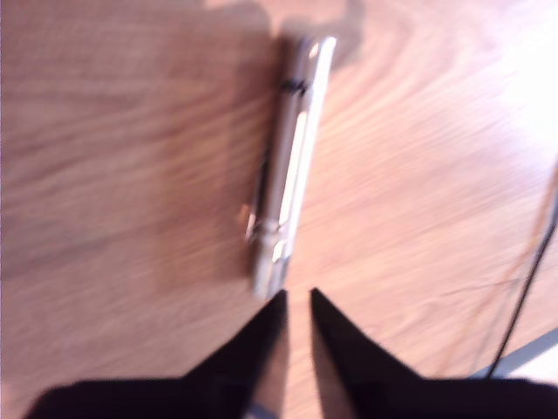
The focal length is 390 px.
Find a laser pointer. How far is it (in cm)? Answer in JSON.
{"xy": [288, 166], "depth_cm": 16.2}
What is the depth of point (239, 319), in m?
0.20
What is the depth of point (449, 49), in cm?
17.7
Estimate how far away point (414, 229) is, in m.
0.23
